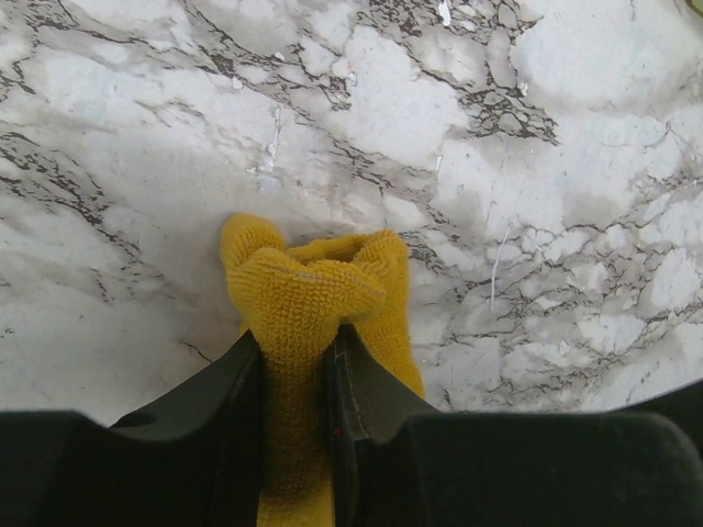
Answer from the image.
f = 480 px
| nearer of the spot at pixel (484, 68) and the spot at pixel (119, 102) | spot at pixel (119, 102) |
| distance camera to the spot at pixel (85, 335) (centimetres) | 13.7 |
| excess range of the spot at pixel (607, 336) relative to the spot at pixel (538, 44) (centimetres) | 8.4 |
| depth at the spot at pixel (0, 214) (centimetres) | 12.0 |
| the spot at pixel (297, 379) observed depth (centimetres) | 12.3 |
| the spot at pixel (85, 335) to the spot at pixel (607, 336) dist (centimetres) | 29.2 |
